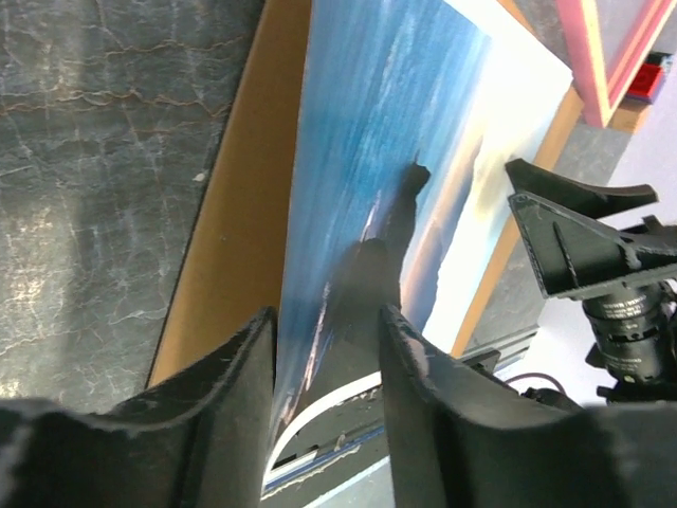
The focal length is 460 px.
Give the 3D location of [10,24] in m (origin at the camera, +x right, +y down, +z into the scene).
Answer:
(-0.090, -0.063, 0.123)

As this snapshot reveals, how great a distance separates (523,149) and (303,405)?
29.0 cm

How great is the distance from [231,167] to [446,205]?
0.667 ft

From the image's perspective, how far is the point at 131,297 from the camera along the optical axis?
0.618ft

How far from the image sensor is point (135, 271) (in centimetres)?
18.5

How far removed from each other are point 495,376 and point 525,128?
47.6 centimetres

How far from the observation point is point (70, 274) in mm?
166

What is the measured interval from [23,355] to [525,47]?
1.157 feet

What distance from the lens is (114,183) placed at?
0.535 feet

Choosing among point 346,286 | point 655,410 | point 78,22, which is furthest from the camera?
point 346,286

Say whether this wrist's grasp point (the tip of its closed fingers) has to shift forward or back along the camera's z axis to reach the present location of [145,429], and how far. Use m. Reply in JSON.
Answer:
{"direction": "back", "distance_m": 0.108}

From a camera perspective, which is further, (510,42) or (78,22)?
(510,42)

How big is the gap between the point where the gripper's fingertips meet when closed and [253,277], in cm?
9.1

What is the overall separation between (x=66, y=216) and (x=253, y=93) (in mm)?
85

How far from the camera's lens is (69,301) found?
0.169 m

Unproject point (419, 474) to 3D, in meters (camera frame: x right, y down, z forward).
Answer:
(0.013, 0.035, 0.073)

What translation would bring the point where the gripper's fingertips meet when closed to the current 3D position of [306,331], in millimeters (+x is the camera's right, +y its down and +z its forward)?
(-16, 30, 138)

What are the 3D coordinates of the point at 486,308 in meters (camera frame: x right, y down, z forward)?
(0.178, 0.066, 0.552)

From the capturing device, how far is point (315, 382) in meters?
0.325

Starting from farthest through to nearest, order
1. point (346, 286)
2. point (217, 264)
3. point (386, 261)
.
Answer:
point (386, 261) → point (346, 286) → point (217, 264)

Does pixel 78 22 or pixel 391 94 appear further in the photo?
pixel 391 94

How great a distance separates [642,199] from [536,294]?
0.352 meters

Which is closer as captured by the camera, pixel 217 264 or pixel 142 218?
pixel 142 218

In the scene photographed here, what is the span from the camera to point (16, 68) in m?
0.128

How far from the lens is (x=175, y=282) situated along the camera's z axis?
20.2cm

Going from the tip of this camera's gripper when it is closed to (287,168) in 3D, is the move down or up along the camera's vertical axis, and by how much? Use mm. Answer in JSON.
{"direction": "up", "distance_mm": 59}

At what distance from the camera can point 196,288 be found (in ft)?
0.685
